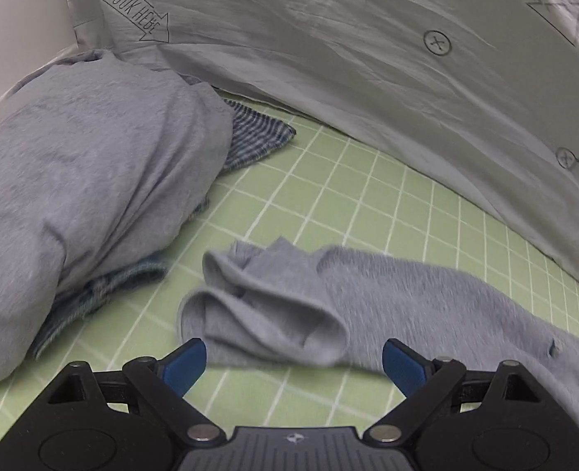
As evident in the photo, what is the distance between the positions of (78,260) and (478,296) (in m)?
0.316

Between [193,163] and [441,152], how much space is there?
27.6 cm

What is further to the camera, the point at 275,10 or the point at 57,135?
the point at 275,10

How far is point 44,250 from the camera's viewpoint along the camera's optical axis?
0.140 meters

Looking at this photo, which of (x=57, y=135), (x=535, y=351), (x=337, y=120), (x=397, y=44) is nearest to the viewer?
(x=57, y=135)

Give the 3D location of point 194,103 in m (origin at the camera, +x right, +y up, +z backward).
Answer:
(-0.088, 0.124, -0.258)

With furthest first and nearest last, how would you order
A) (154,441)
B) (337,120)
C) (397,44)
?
(337,120) → (397,44) → (154,441)

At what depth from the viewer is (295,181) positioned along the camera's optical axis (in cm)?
30.8

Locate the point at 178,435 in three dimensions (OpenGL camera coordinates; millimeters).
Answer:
(-25, -43, -54)

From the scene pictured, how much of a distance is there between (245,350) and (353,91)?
30.1 centimetres

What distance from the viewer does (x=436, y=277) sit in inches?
9.76

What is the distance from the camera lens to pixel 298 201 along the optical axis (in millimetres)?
292

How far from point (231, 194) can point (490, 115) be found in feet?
0.937

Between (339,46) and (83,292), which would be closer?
(83,292)

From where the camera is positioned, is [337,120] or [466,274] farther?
[337,120]

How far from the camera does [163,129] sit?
8.52 inches

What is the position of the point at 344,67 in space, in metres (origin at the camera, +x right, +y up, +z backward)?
(0.061, 0.194, -0.310)

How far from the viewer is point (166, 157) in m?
0.211

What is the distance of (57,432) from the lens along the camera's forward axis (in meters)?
0.043

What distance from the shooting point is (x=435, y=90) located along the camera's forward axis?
277mm

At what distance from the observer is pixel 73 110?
7.64 inches

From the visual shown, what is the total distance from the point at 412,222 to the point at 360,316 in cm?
13.0

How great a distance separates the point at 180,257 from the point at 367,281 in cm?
15.3
